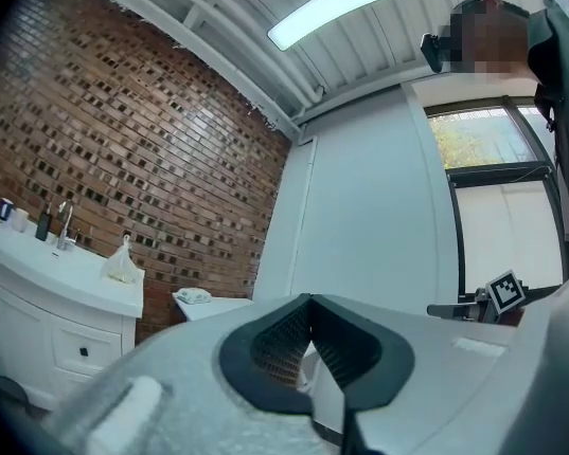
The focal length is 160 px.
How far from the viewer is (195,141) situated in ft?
3.366

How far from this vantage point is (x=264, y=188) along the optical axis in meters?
1.486

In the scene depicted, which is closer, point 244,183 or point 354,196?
point 354,196

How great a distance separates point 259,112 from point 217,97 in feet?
1.505

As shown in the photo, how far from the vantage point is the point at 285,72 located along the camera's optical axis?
113.9 centimetres

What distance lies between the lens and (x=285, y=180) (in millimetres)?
1584

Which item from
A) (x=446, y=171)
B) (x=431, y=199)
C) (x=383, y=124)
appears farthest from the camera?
(x=383, y=124)

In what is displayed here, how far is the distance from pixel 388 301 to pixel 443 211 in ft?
1.728

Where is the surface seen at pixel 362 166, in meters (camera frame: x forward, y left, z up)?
(1.000, -0.554, 0.436)

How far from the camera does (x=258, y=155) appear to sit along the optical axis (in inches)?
56.29

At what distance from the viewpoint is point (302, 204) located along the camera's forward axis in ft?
4.160

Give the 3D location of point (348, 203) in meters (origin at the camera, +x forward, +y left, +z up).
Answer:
(1.000, -0.423, 0.158)

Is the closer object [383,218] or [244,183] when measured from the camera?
[383,218]

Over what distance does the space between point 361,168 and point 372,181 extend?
0.494ft

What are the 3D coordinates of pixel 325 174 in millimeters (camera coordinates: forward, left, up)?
(1231, -334, 441)

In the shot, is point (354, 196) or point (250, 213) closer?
point (354, 196)

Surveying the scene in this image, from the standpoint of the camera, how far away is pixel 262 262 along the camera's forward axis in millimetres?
1409

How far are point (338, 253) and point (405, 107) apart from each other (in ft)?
4.269

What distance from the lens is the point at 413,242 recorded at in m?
0.649

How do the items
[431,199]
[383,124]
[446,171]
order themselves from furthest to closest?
1. [383,124]
2. [446,171]
3. [431,199]

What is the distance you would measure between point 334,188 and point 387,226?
1.631ft

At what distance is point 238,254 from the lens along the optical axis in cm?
129.5

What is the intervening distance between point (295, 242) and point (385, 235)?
2.066ft
